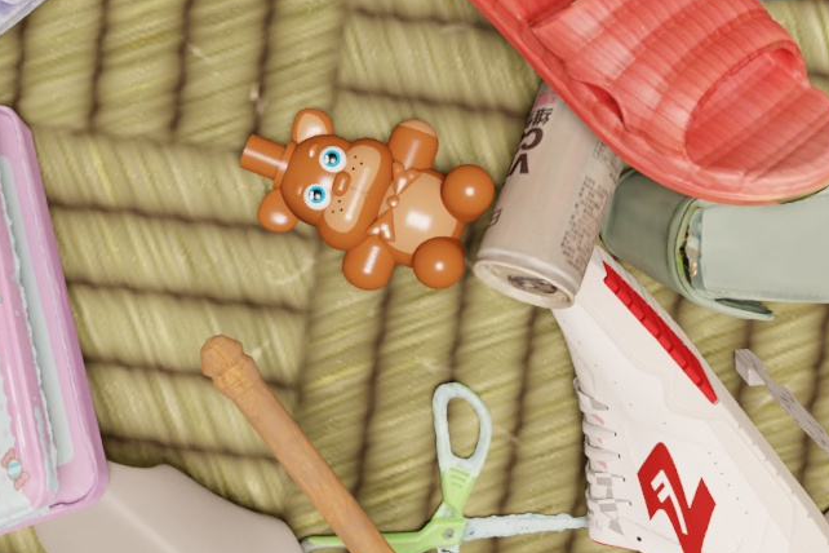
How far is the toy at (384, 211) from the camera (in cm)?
61.6
